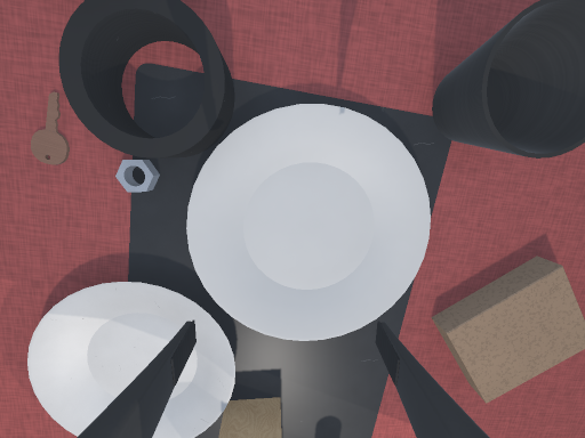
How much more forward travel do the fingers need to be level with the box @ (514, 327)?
0.118 meters.
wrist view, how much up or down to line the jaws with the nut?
0.056 meters up.
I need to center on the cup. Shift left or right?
Right.
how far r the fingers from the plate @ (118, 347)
0.227 meters.
